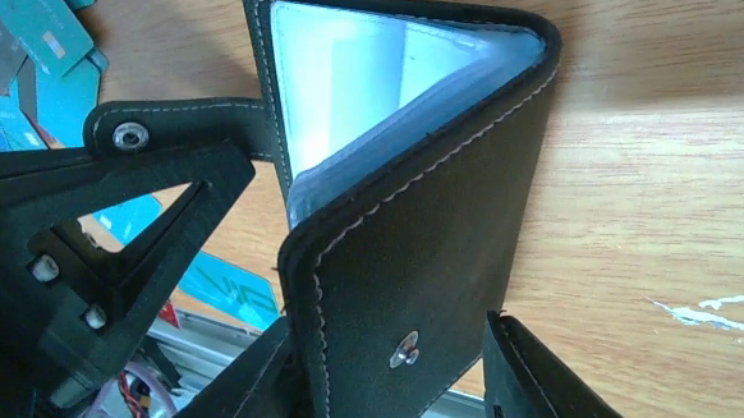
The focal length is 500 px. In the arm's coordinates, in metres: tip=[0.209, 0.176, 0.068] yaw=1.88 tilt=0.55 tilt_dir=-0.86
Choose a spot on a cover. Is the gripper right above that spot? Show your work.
Cover: at (410, 257)
Spot straight below the gripper: (397, 341)
Gap right in the picture ≈ 0.000 m
Gap up in the picture ≈ 0.019 m
Picture right, in the arm's axes = (cos(yaw), sin(yaw)) = (cos(1.88), sin(1.88)) = (-0.304, 0.953)
Picture up, in the arm's axes = (-sin(yaw), cos(yaw)) = (-0.953, -0.304)
Move = gap right * picture right + gap up * picture up = 0.000 * (-0.304, 0.953) + 0.019 * (-0.953, -0.304) = (-0.018, -0.006) m
New position = tip + move = (0.209, 0.176) + (-0.018, -0.006) = (0.191, 0.170) m
Distance to move = sqrt((-0.018)^2 + (-0.006)^2) = 0.019 m
Lined up (within 0.02 m)? 0.019 < 0.02, so yes
